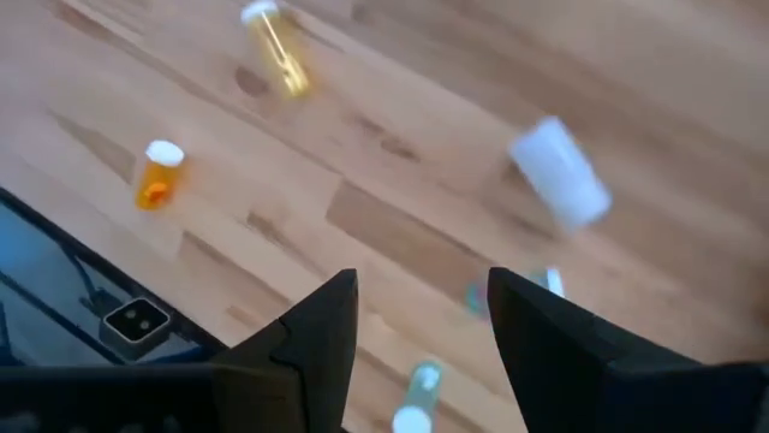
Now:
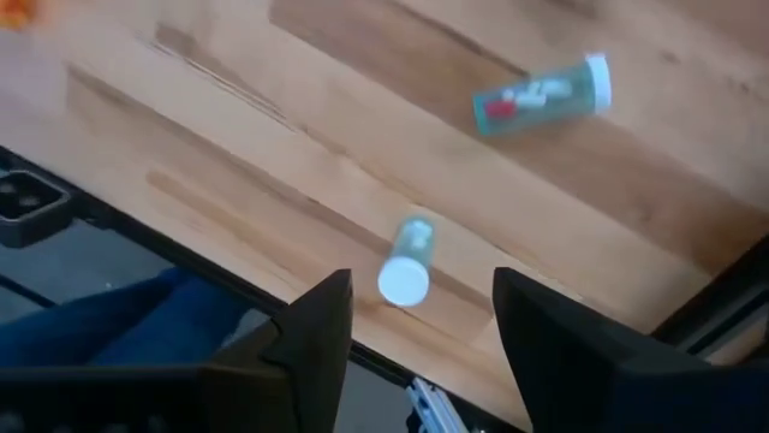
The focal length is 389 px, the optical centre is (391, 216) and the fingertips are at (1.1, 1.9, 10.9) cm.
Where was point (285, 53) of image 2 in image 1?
[335, 240]
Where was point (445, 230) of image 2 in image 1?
[449, 374]
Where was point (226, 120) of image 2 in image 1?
[289, 278]
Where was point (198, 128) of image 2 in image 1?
[269, 280]
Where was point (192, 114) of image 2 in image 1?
[265, 271]
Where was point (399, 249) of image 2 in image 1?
[414, 388]
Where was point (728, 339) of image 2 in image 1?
out of view
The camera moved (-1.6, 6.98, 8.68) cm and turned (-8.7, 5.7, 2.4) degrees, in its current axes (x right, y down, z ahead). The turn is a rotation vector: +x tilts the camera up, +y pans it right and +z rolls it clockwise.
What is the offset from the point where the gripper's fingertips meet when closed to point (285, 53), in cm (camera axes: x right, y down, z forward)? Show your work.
Same point in image 1: (335, 240)
Lens distortion: small
With the camera's turn undone = (335, 240) rotated by (8.7, -5.7, -2.4) degrees = (294, 184)
Parallax in y = 184 − 53 = 131 px
Pixels from centre = 184 − 216 = -32 px
Depth = (focal length × move down − pixels from centre × move ahead) ÷ parallax = (389 × 6.98 − (-32) × 8.68) ÷ 131 = (2715.22 − (-277.76)) ÷ 131 = 2992.98 ÷ 131 = 22.8 cm
Right of the camera = (x − centre x) × depth ÷ focal length = (285 − 391) × 22.8 ÷ 389 = -6.2 cm
Down from the camera = (y − centre y) × depth ÷ focal length = (53 − 216) × 22.8 ÷ 389 = -9.6 cm
Offset = (right, down, depth) − fingertips = (-6.2, -9.6, 22.8) − (1.1, 1.9, 10.9) = (-7.3, -11.5, 11.9) cm
Between the fingers? no
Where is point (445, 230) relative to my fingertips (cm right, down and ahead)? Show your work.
Same point in image 1: (449, 374)
Lens distortion: small
With the camera's turn undone = (449, 374) rotated by (8.7, -5.7, -2.4) degrees = (413, 306)
Parallax in y = 306 − 230 = 76 px
Pixels from centre = 306 − 216 = 90 px
Depth = (focal length × move down − pixels from centre × move ahead) ÷ parallax = (389 × 6.98 − 90 × 8.68) ÷ 76 = (2715.22 − 781.2) ÷ 76 = 1934.02 ÷ 76 = 25.4 cm
Right of the camera = (x − centre x) × depth ÷ focal length = (445 − 391) × 25.4 ÷ 389 = 3.5 cm
Down from the camera = (y − centre y) × depth ÷ focal length = (230 − 216) × 25.4 ÷ 389 = 0.9 cm
Offset = (right, down, depth) − fingertips = (3.5, 0.9, 25.4) − (1.1, 1.9, 10.9) = (2.4, -1.0, 14.5) cm
Between the fingers? no
